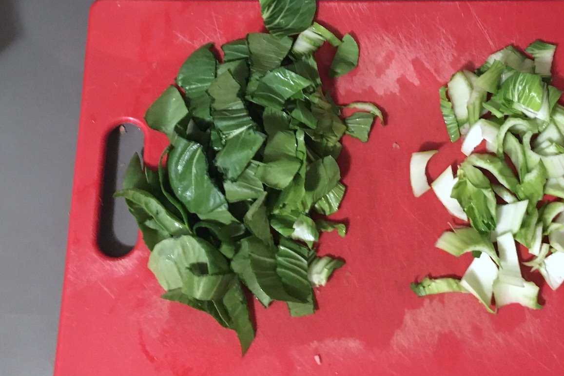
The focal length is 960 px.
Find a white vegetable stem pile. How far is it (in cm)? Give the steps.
Pixel: (516, 187)
Edge pixels: (506, 47), (510, 302)
Size in pixels = sqrt((510 - 506)^2 + (302 - 47)^2) = 255 px
Real size ≈ 16.9 cm
Distance from the camera = focal length * real size / size in pixels = 960 * 16.9 / 255 = 63.6 cm
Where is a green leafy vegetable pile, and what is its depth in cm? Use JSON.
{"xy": [248, 167], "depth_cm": 60.7}
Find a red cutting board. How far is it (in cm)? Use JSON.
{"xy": [375, 243], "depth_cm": 63.4}
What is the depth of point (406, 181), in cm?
64.5
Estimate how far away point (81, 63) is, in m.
0.667
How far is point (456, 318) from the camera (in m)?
0.622
